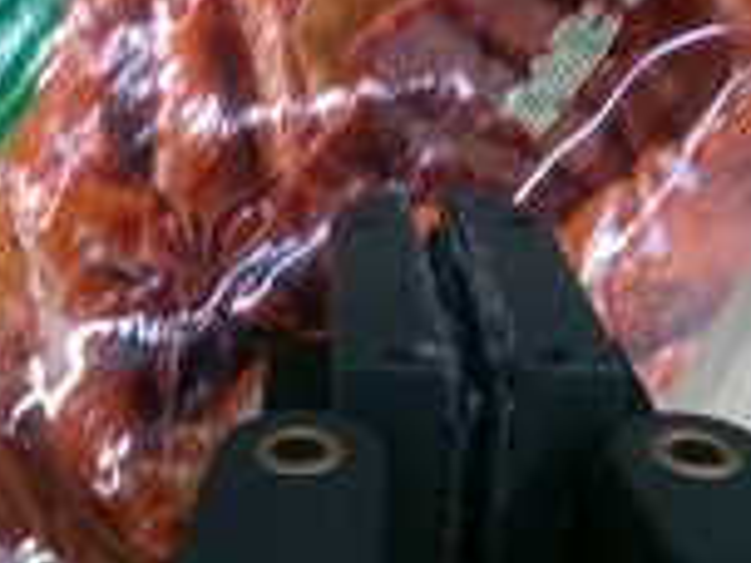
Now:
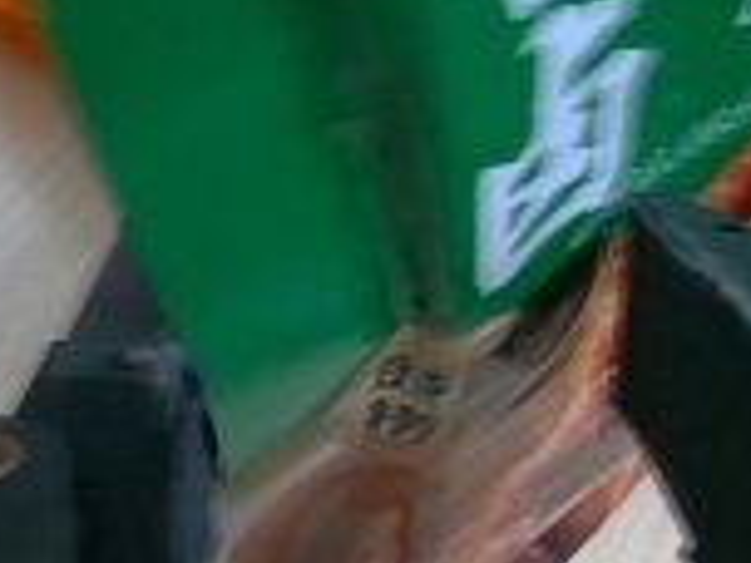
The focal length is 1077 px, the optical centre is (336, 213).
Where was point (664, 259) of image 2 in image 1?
on the gripper
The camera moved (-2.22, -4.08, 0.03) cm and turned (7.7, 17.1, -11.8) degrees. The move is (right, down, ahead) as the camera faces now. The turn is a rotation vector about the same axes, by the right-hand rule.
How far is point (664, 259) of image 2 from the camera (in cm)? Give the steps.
Match in image 1: it moves with the camera, so can't triangulate
Depth by eye ≈ 9.1 cm
